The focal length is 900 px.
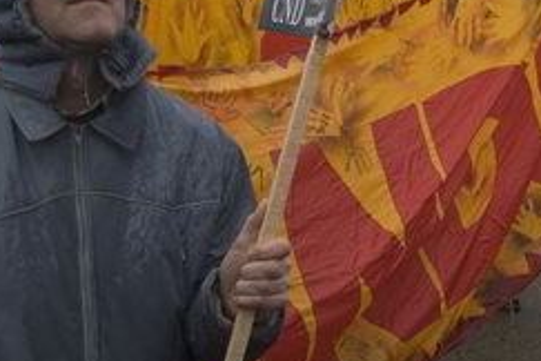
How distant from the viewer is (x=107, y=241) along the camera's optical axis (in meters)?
1.70

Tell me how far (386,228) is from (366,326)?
0.30 meters

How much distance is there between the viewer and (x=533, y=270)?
300 centimetres

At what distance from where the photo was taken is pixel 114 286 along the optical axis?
1700 mm

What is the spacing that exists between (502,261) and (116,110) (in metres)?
1.70

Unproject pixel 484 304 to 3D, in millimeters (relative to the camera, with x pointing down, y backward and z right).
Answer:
(411, -2935, 707)

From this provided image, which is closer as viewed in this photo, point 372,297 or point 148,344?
point 148,344

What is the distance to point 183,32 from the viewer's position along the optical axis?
4771mm

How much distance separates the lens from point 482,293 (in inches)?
116

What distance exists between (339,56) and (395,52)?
7.3 inches

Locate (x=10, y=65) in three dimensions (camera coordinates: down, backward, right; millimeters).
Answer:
(-214, -1738, -474)

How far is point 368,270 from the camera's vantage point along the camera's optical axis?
275 centimetres

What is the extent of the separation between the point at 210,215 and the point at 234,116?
1.22 meters

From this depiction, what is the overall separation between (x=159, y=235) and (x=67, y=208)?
6.6 inches

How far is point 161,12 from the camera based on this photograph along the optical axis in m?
4.75

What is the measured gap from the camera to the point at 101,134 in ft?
5.71

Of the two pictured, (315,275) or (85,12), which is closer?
(85,12)

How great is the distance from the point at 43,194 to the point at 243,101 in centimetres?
138

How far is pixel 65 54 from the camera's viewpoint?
5.76 feet

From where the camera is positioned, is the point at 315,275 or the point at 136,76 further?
the point at 315,275

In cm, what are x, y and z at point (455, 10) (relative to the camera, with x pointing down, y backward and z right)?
(-57, -295, 62)
